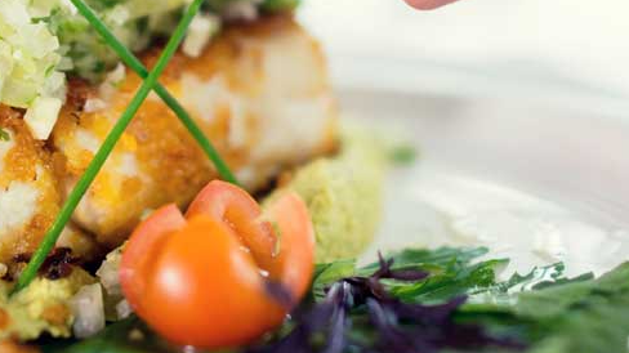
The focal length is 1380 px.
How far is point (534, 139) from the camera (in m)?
0.321
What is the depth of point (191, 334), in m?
0.224
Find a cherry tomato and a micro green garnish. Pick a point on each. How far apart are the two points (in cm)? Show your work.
Cherry tomato: at (219, 267), depth ≈ 22.3 cm
Micro green garnish: at (138, 94), depth ≈ 24.6 cm
Gap across the image ≈ 3.0 cm
Depth gap = 24.6 - 22.3 = 2.3 cm
Straight-line distance = sqrt(gap across the image^2 + depth gap^2) = sqrt(3.0^2 + 2.3^2) = 3.8 cm
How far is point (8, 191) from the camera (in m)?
0.259
